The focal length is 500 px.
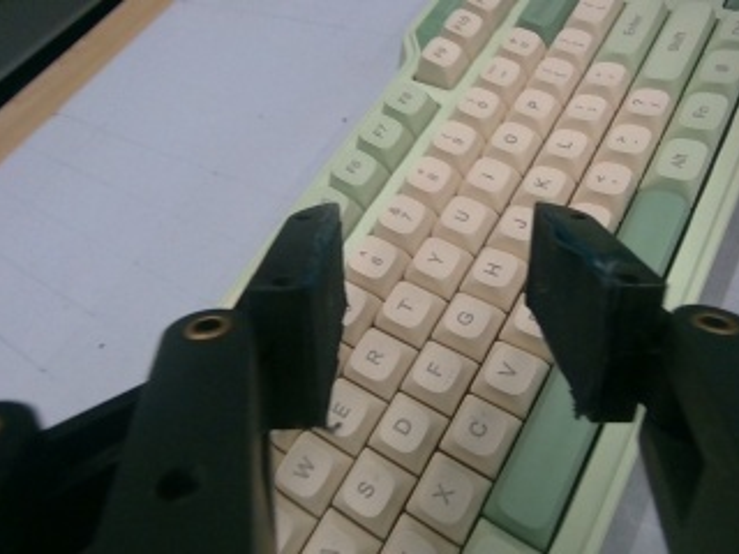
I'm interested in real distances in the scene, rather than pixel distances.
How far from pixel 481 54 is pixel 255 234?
0.129 metres

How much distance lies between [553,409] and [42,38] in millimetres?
1727

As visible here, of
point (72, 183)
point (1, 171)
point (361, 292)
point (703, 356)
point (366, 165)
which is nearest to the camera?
point (703, 356)

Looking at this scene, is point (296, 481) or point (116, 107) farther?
point (116, 107)

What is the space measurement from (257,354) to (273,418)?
0.54 inches

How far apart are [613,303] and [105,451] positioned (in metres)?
0.077

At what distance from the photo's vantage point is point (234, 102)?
29.5 cm

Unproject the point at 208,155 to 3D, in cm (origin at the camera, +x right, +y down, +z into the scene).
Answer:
(-8.5, -6.5, 27.6)

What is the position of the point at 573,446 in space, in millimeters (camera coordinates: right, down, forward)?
(54, 45, 128)

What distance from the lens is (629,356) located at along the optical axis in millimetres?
79

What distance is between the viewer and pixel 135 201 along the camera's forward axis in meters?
0.274

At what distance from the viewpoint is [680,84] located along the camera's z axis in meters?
0.176

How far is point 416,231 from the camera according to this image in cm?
17.1

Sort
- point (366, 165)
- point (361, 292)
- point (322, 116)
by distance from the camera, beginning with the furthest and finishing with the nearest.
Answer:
1. point (322, 116)
2. point (366, 165)
3. point (361, 292)

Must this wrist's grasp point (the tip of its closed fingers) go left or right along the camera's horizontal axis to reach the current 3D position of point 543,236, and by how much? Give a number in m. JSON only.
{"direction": "right", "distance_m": 0.022}

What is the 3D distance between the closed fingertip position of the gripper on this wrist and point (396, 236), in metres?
0.066

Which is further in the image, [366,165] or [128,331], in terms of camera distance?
[128,331]

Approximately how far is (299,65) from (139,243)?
13.5 cm

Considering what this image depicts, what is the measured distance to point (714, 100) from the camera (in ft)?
0.548

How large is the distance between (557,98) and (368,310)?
0.368 ft

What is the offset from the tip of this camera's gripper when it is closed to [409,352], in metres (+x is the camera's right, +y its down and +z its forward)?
(-0.001, 0.028, 0.048)

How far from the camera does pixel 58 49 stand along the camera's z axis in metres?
1.457

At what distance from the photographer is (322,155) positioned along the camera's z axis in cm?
25.2

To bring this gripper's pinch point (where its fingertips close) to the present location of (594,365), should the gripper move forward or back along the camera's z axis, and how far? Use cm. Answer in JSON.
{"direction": "back", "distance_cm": 2.6}

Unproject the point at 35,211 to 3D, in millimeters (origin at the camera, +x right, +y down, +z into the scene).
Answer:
(-185, -37, 294)

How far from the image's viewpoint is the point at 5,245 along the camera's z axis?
28.6 centimetres

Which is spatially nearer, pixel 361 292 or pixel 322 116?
pixel 361 292
